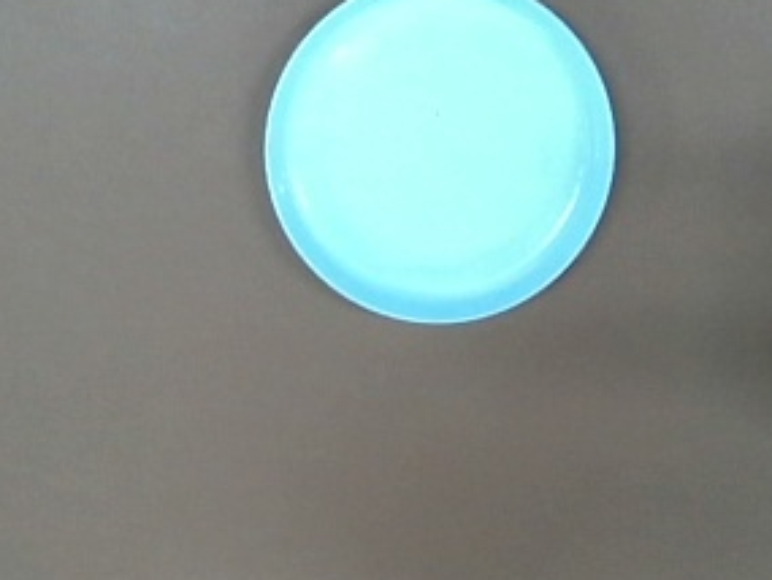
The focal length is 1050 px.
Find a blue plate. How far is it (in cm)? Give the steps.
Pixel: (442, 120)
Endpoints: (266, 147), (613, 147)
Apparent size = 613 - 266 = 347 px
True size ≈ 18.5 cm
Depth = focal length * true size / apparent size = 1050 * 18.5 / 347 = 56.0 cm
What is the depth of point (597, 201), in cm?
56.6
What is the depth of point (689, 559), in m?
0.625
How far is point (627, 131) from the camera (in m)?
0.571
